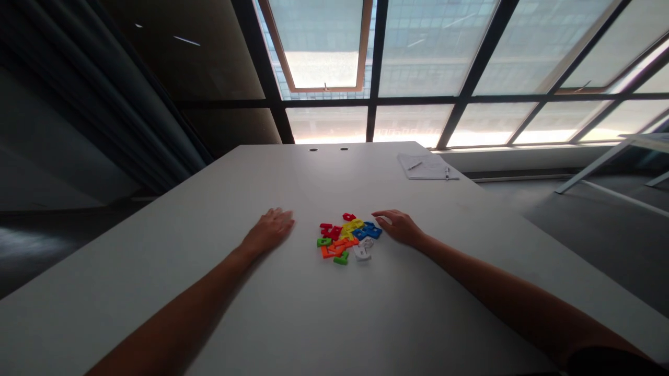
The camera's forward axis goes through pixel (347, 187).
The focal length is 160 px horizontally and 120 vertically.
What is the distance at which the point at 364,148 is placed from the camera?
3.422ft

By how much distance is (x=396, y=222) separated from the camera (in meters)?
0.407

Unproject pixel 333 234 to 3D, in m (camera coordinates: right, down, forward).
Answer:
(-0.038, 0.167, 0.438)

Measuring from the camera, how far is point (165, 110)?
1.242 meters

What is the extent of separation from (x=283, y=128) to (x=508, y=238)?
176.1 cm

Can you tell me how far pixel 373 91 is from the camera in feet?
4.397

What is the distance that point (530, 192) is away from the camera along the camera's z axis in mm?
1767

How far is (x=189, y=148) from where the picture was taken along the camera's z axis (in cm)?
146.5

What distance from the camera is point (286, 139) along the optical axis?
1.658m

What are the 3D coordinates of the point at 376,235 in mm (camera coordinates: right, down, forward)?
(75, 167, 433)

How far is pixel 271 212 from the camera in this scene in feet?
1.619

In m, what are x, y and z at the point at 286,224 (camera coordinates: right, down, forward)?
(-0.171, 0.137, 0.453)

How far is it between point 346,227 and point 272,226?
19.6 centimetres

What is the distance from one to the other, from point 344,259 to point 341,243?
50mm

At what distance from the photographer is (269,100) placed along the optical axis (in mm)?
1339
